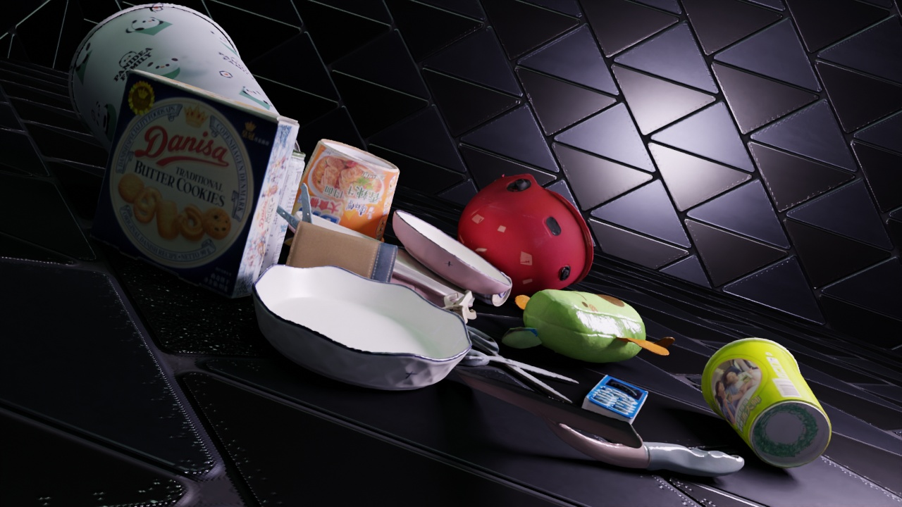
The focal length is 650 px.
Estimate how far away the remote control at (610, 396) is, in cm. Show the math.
Edges: (589, 391), (640, 410)
True size across the view ~ 5.6 cm
Size in the image = sqrt((640 - 589)**2 + (410 - 391)**2) = 54 px
Depth = focal length * true size / size in the image = 650 * 5.6 / 54 = 67.4 cm
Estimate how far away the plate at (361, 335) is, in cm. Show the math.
Edges: (254, 285), (471, 347)
True size across the view ~ 20.8 cm
Size in the image = sqrt((471 - 254)**2 + (347 - 285)**2) = 226 px
Depth = focal length * true size / size in the image = 650 * 20.8 / 226 = 59.8 cm
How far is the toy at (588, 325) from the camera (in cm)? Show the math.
Edges: (522, 313), (674, 341)
True size across the view ~ 20.0 cm
Size in the image = sqrt((674 - 522)**2 + (341 - 313)**2) = 155 px
Depth = focal length * true size / size in the image = 650 * 20.0 / 155 = 83.9 cm
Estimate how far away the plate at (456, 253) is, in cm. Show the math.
Edges: (392, 215), (509, 291)
True size across the view ~ 19.4 cm
Size in the image = sqrt((509 - 392)**2 + (291 - 215)**2) = 140 px
Depth = focal length * true size / size in the image = 650 * 19.4 / 140 = 90.1 cm
